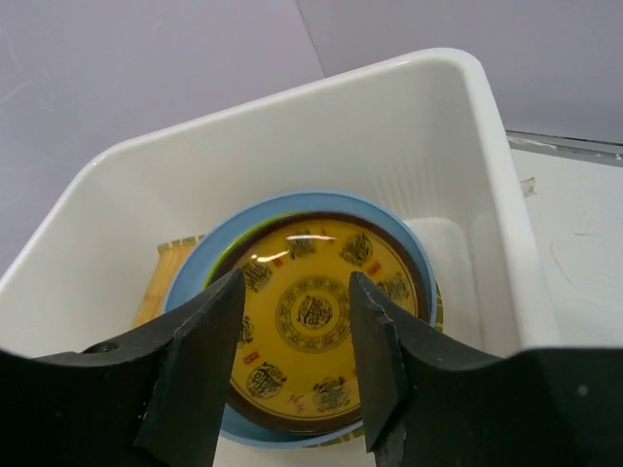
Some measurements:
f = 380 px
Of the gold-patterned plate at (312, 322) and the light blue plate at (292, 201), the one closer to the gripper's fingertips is the gold-patterned plate.
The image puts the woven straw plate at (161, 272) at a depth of 384 mm.
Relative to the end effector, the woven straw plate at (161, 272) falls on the left.
